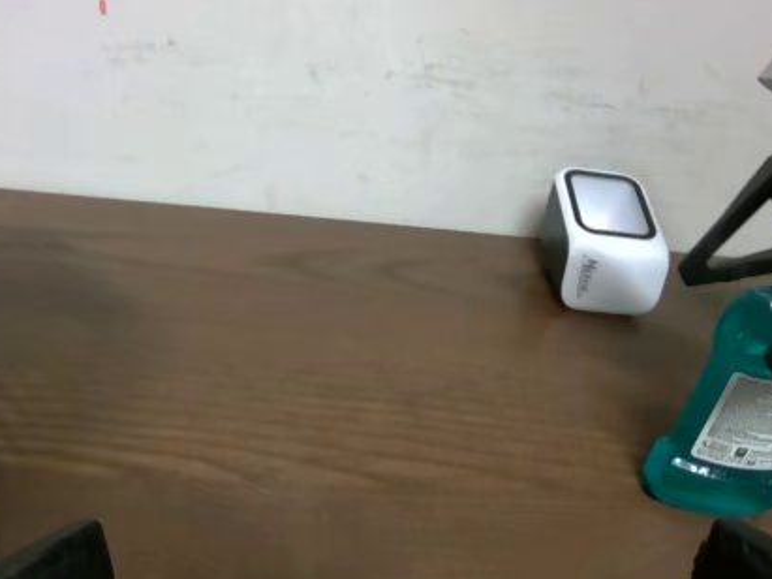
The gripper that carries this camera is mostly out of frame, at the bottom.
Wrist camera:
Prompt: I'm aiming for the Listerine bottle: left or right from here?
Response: right

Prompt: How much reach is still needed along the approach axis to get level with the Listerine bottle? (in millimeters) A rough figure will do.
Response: 188 mm

